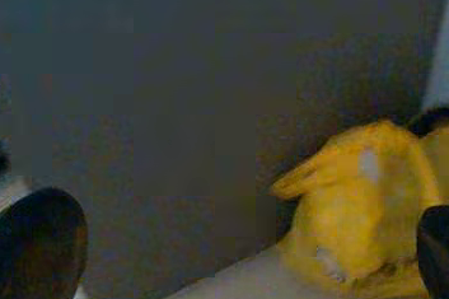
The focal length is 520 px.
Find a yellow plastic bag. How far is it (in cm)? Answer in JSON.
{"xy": [365, 188], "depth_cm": 80.1}
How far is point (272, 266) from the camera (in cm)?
97.7
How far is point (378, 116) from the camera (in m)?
0.89
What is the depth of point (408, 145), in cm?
81.1
